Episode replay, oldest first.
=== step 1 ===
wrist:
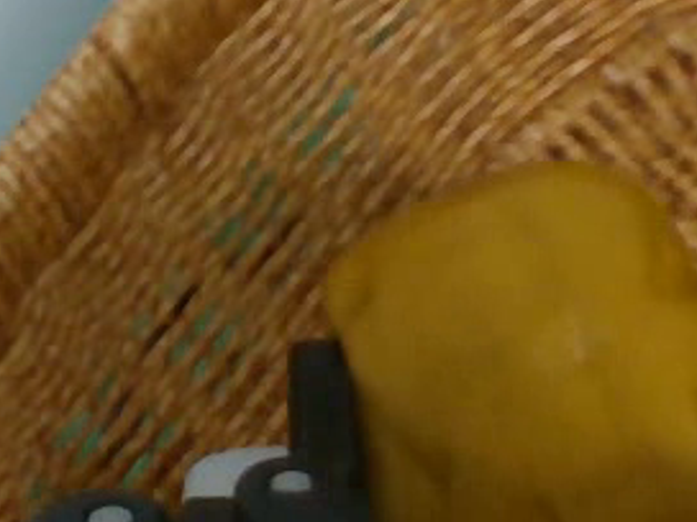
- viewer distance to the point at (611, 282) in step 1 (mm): 177
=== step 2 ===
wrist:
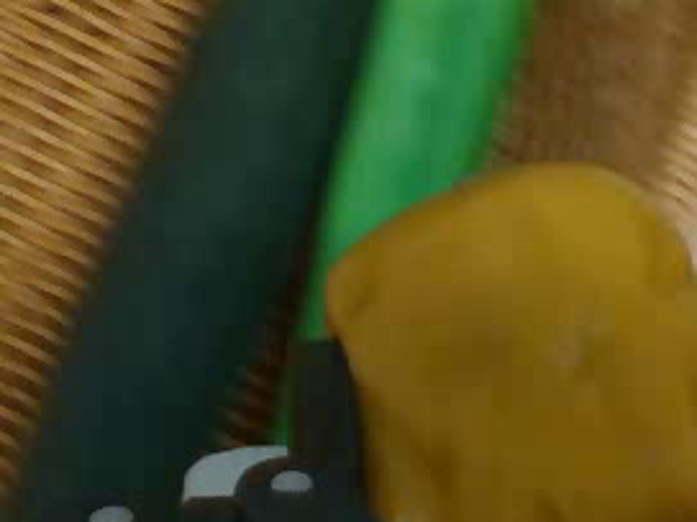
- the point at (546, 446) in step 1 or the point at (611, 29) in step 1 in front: point at (546, 446) in step 1
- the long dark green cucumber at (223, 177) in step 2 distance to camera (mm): 316
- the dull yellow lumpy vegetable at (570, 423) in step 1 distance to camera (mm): 167
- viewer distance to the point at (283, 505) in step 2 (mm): 136
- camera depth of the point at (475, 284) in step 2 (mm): 177
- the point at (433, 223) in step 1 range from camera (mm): 186
